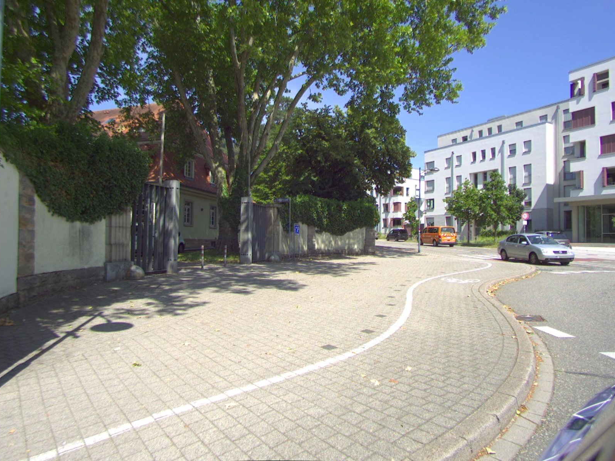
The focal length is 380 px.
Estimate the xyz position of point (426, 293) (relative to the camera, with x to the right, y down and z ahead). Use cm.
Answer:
(267, 136, 887)

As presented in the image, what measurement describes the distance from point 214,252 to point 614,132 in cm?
3758

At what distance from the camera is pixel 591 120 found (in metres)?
38.0

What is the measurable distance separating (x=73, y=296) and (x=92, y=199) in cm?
256

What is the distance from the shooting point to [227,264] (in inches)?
666

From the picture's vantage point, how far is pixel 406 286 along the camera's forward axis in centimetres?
995

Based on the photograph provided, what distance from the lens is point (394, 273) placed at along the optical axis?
13257mm

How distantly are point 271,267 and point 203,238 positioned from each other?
18755 mm

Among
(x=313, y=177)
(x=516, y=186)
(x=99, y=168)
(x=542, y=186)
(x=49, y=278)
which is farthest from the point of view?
(x=542, y=186)

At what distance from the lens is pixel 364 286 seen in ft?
32.7

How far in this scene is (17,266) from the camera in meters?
6.36

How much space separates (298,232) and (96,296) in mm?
13241

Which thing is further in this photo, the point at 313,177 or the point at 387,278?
the point at 313,177

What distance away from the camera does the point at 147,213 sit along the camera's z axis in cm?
1144

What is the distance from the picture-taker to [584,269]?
624 inches

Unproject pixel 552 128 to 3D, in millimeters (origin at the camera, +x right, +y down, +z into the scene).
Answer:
(29105, -11693, 47796)

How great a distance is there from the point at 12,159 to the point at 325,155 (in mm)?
23449

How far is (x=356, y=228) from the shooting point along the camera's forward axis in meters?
23.8

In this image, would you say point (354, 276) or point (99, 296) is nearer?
point (99, 296)

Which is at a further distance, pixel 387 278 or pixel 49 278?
pixel 387 278

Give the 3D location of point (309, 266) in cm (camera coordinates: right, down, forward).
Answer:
(6, 145, 1595)

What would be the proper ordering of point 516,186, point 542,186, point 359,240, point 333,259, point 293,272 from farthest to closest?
point 542,186, point 516,186, point 359,240, point 333,259, point 293,272

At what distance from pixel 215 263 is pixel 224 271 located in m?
4.37
